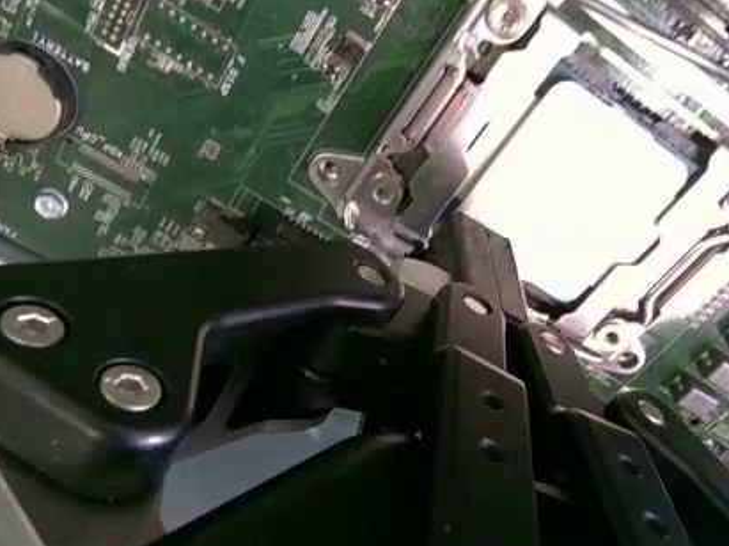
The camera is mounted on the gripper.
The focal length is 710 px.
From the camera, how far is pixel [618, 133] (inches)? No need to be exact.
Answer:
Pixel [618, 133] sits 6 inches from the camera.
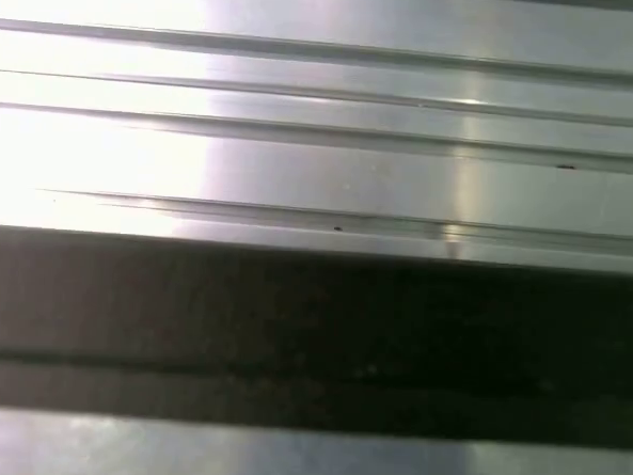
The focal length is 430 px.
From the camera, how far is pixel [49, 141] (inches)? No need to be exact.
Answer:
Pixel [49, 141] sits 8 inches from the camera.
